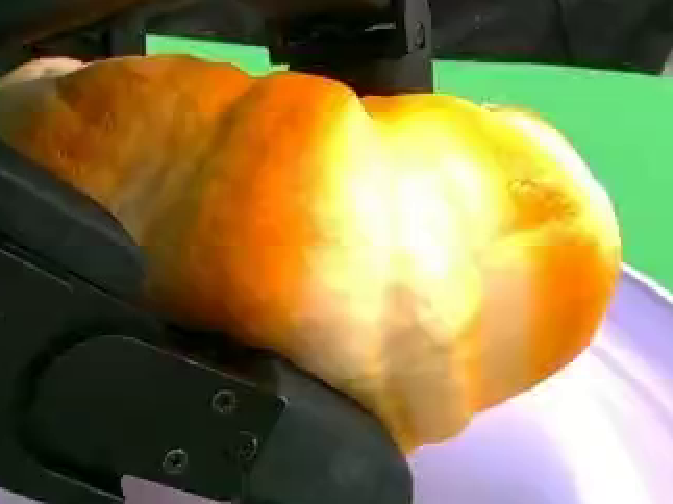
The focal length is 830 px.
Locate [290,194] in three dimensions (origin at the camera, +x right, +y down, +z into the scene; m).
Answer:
(-0.006, -0.007, 0.102)

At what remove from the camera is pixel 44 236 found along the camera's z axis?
0.276ft

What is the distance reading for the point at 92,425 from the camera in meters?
0.089

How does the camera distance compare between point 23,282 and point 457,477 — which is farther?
point 457,477

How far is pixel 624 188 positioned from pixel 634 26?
640 millimetres

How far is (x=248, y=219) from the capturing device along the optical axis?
0.330 feet

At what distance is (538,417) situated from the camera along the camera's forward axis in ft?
0.676

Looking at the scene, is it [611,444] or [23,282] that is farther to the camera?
[611,444]

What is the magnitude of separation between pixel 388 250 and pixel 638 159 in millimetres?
306

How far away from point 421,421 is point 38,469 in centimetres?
5.0

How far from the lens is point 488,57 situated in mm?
917

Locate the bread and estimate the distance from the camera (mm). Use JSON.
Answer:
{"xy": [330, 230], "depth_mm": 103}

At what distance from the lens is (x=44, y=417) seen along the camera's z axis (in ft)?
0.284

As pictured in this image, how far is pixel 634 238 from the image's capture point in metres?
0.308

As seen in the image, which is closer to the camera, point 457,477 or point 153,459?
point 153,459

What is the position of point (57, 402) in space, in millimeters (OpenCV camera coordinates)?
(-29, 16, 86)

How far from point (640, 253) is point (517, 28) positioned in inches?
25.92

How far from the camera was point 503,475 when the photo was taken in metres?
0.190
